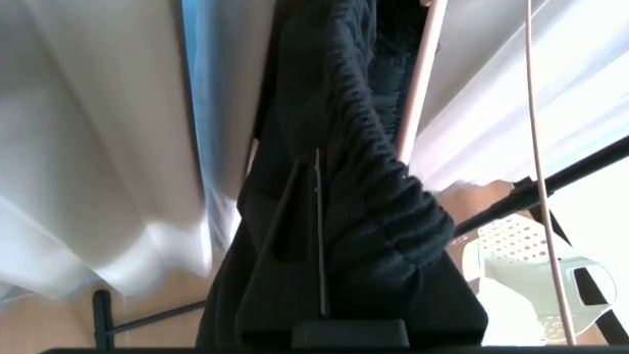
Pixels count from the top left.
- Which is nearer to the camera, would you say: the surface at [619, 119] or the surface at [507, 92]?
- the surface at [507, 92]
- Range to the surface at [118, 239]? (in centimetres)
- 73.3 cm
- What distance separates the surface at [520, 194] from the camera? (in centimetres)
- 46.6 cm
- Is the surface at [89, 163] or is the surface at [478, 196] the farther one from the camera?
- the surface at [478, 196]
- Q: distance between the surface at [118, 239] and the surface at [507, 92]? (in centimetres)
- 92.2 cm
